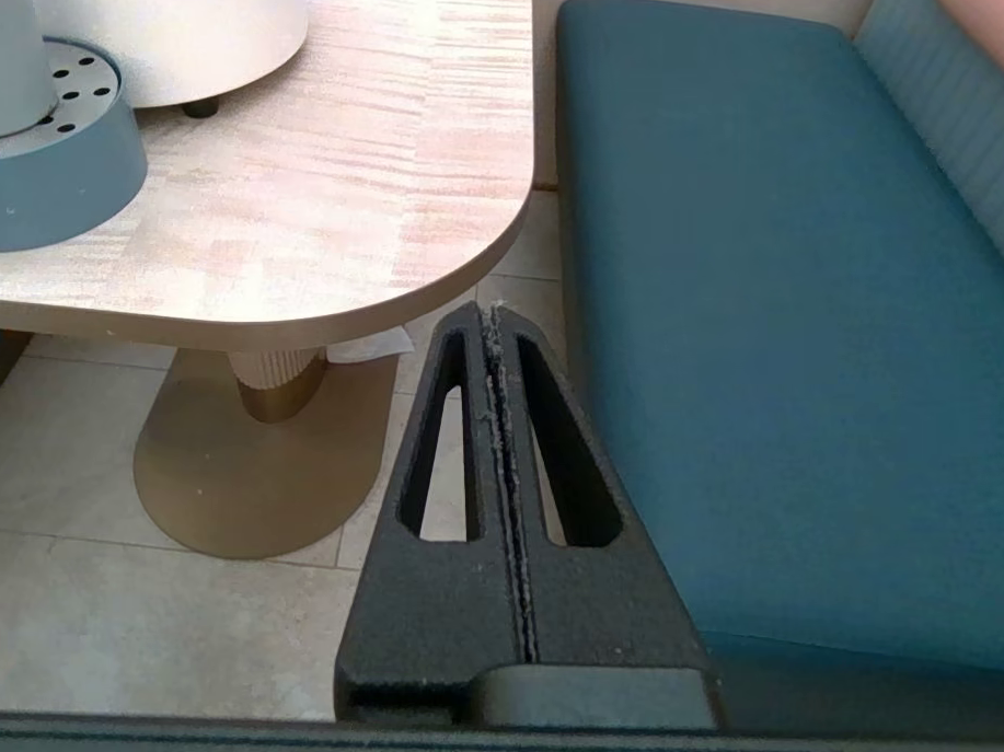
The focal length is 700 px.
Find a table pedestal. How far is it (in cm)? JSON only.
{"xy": [258, 449], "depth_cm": 110.0}
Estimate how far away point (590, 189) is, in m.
0.89
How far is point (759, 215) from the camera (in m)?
0.83
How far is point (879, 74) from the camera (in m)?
1.12
